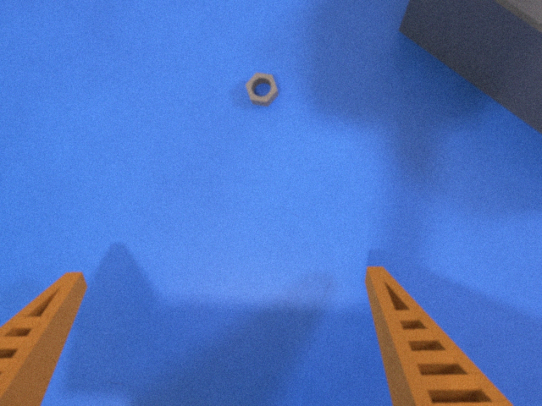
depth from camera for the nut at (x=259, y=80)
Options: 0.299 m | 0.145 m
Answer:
0.145 m
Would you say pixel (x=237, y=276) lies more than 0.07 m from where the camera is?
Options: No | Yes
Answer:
Yes
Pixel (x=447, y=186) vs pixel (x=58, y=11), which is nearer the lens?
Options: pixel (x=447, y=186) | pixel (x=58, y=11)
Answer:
pixel (x=447, y=186)
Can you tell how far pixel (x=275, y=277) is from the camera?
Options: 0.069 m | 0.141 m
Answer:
0.141 m
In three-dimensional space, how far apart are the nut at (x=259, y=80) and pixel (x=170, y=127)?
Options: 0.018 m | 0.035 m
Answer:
0.035 m
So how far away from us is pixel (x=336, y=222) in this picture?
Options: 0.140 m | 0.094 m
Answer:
0.140 m
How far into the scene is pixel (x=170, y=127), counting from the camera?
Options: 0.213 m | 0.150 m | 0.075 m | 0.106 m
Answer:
0.150 m
